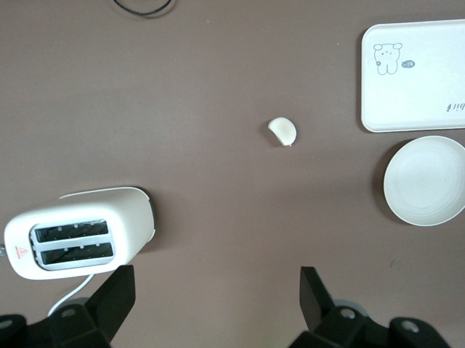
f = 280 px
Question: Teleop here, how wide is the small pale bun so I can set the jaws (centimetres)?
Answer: Roughly 4.6 cm.

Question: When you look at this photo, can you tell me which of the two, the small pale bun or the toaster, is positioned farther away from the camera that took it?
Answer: The small pale bun.

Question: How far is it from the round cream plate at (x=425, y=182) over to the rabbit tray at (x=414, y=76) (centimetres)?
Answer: Roughly 23.3 cm.

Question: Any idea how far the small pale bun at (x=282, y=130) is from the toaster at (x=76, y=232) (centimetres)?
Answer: Roughly 44.7 cm.

